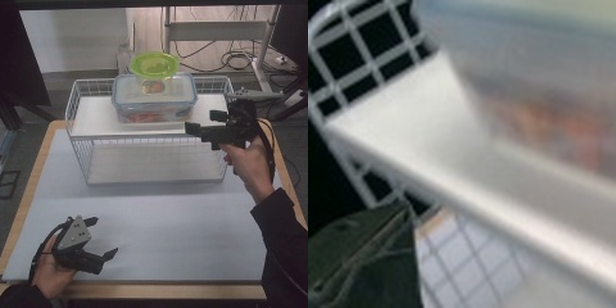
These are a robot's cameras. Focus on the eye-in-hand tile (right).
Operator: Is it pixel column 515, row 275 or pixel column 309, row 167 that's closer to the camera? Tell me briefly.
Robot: It looks like pixel column 515, row 275 is nearer.
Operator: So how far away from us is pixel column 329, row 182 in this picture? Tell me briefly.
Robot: Around 1.4 m.
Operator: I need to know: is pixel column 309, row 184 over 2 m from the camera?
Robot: no
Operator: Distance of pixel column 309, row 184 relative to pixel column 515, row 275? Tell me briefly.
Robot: 0.9 m
